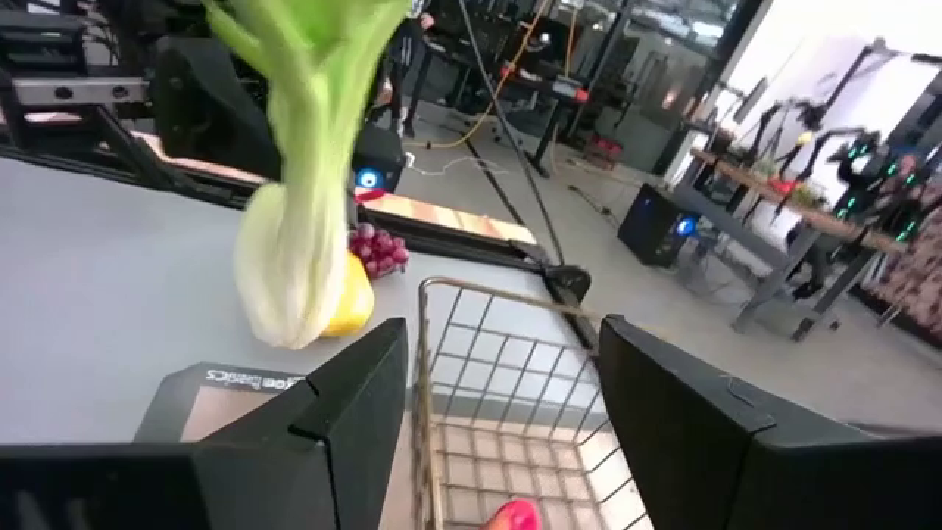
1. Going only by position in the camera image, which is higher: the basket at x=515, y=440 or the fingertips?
The fingertips.
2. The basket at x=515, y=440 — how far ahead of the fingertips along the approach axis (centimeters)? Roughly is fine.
24 cm.
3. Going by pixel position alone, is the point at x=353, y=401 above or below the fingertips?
Below.
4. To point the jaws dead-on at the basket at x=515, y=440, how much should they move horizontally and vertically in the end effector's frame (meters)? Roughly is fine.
0.03 m to the right / 0.24 m down.
